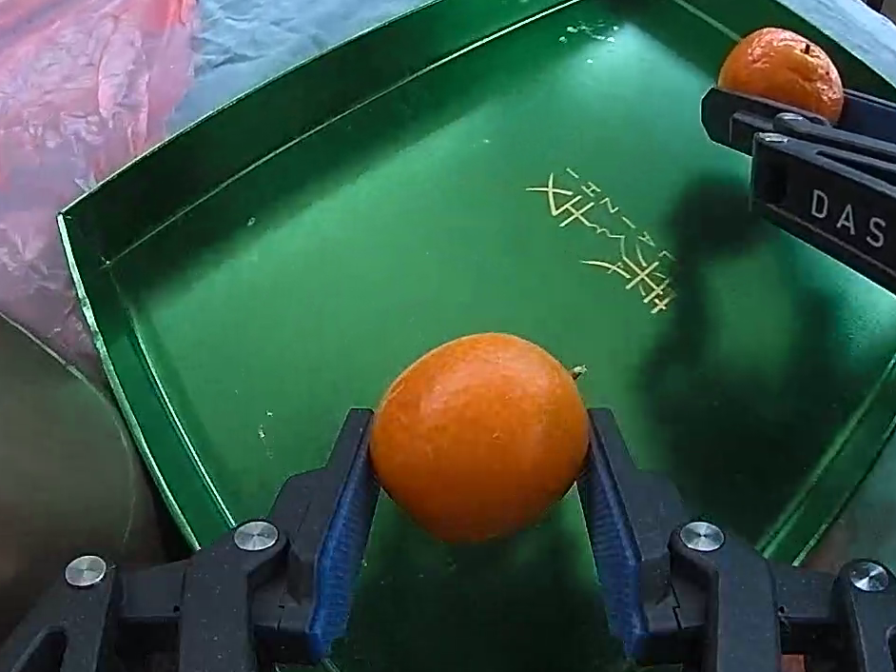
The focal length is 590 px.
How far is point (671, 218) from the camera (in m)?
0.199
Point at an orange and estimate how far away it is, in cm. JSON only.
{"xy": [478, 433], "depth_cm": 9.6}
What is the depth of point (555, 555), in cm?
14.2
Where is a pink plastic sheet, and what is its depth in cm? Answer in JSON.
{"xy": [40, 94], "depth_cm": 21.7}
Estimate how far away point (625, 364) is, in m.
0.171
